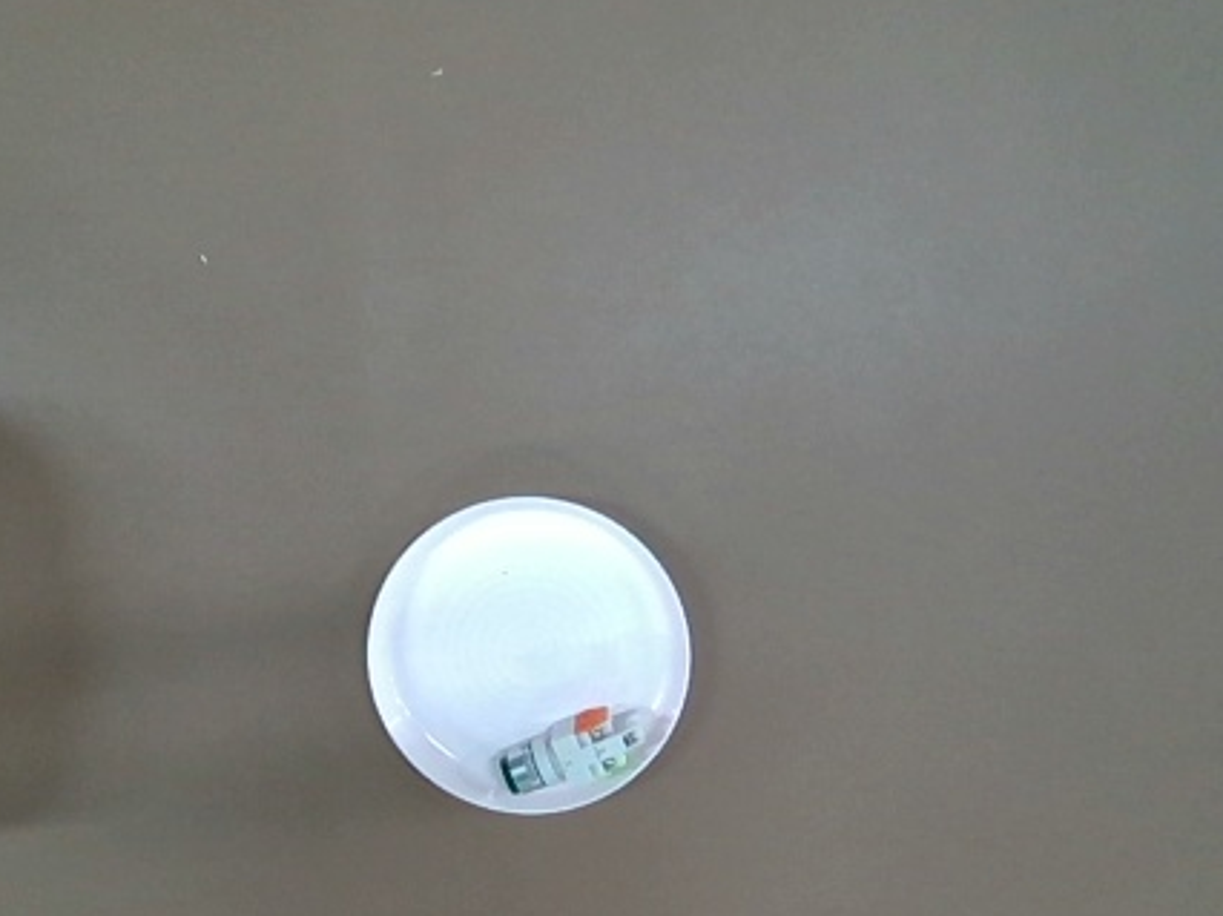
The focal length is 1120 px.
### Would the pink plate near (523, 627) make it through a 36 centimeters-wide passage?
yes

